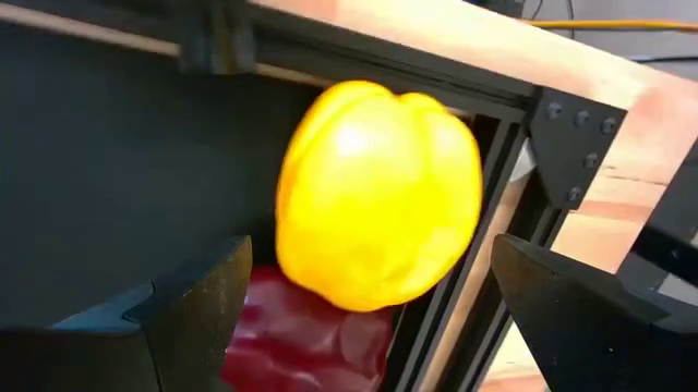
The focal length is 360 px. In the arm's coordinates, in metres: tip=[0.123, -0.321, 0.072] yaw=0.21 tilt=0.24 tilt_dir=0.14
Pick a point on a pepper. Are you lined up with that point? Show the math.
Pepper: at (375, 196)
Going straight down, the gripper lands at: (351, 208)
Error right in the picture ≈ 0.010 m
Error up in the picture ≈ 0.005 m
Picture right, in the arm's axes = (cos(yaw), sin(yaw)) = (cos(0.21), sin(0.21)) = (0.978, 0.208)
Picture up, in the arm's axes = (-sin(yaw), cos(yaw)) = (-0.208, 0.978)
Move = error right * picture right + error up * picture up = 0.010 * (0.978, 0.208) + 0.005 * (-0.208, 0.978) = (0.009, 0.007) m
New position = tip + move = (0.123, -0.321) + (0.009, 0.007) = (0.132, -0.314) m
Length of the move = sqrt(0.009^2 + 0.007^2) = 0.011 m
Lined up (within 0.02 m)? 0.011 < 0.02, so yes
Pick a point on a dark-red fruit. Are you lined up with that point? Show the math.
Dark-red fruit: at (305, 326)
Going straight down, the gripper lands at: (351, 208)
Error right in the picture ≈ -0.021 m
Error up in the picture ≈ -0.058 m
Picture right, in the arm's axes = (cos(yaw), sin(yaw)) = (cos(0.21), sin(0.21)) = (0.978, 0.208)
Picture up, in the arm's axes = (-sin(yaw), cos(yaw)) = (-0.208, 0.978)
Move = error right * picture right + error up * picture up = -0.021 * (0.978, 0.208) + (-0.058) * (-0.208, 0.978) = (-0.008, -0.061) m
New position = tip + move = (0.123, -0.321) + (-0.008, -0.061) = (0.115, -0.382) m
Length of the move = sqrt((-0.008)^2 + (-0.061)^2) = 0.062 m
Lined up (within 0.02 m)? 0.062 >= 0.02, so no
